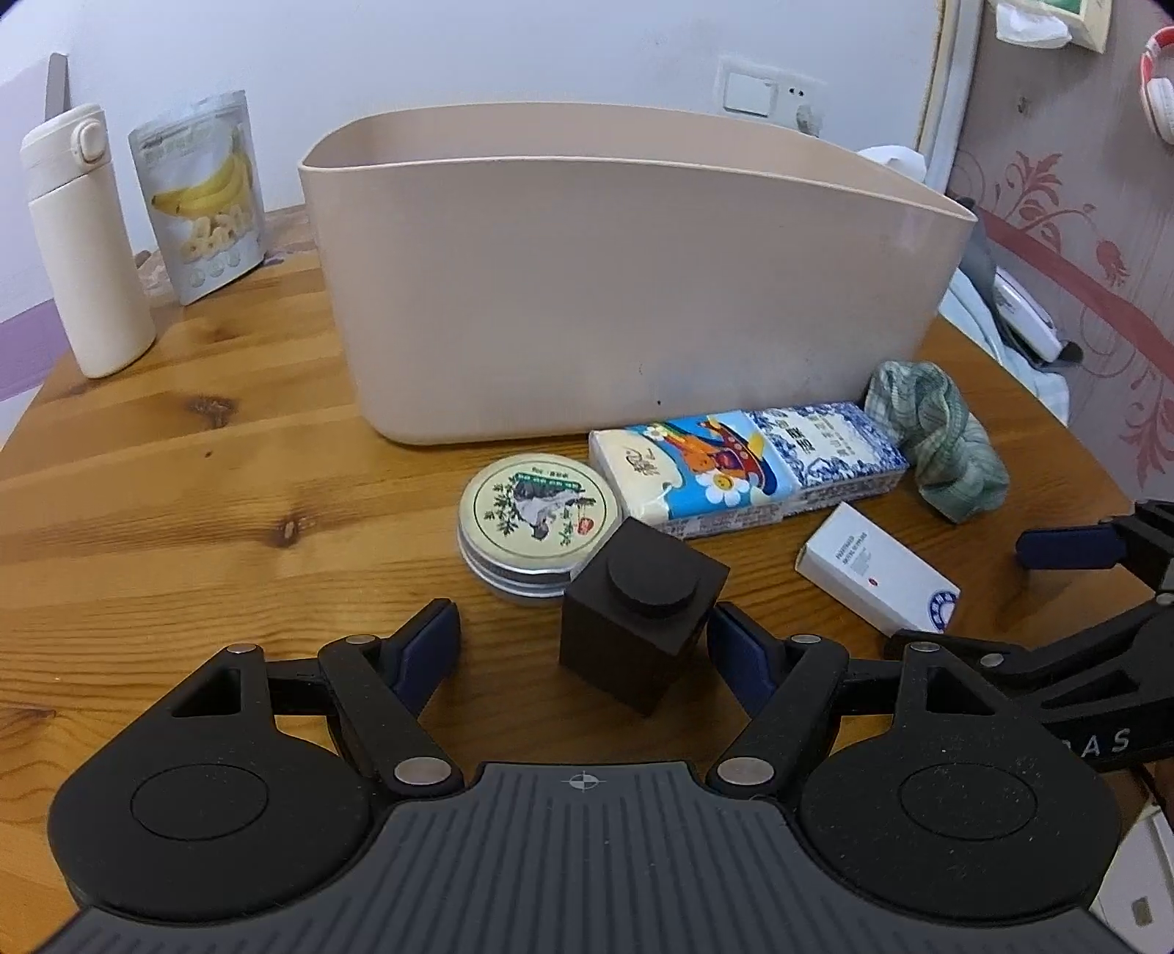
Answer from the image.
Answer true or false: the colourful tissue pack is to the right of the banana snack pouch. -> True
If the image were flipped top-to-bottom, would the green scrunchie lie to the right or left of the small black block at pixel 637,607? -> Right
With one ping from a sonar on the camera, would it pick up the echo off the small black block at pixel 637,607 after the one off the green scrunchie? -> No
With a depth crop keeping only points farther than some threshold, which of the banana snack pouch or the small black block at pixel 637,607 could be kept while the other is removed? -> The banana snack pouch
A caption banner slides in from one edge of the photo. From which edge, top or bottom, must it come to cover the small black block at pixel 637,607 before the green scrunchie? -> Bottom
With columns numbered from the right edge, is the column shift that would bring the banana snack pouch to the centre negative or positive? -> Negative
